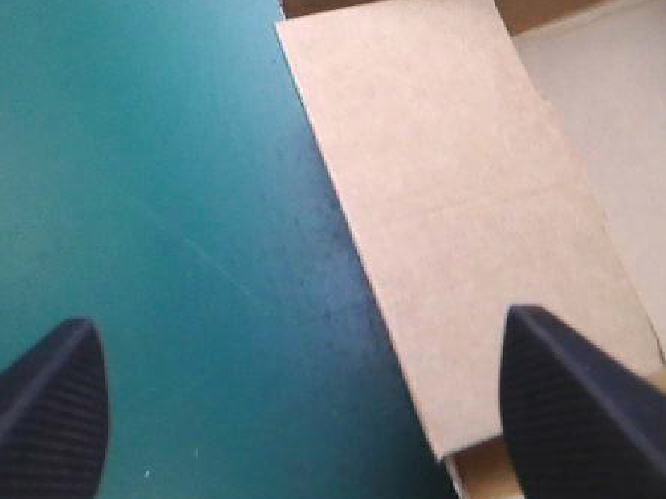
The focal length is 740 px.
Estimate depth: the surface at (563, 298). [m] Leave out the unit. 0.275
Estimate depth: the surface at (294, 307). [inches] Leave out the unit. 14.8
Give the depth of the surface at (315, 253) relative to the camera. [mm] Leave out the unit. 379
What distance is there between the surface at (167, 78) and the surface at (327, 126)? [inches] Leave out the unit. 7.2
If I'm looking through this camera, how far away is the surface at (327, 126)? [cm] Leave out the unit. 25.8
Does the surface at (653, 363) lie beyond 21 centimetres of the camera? yes
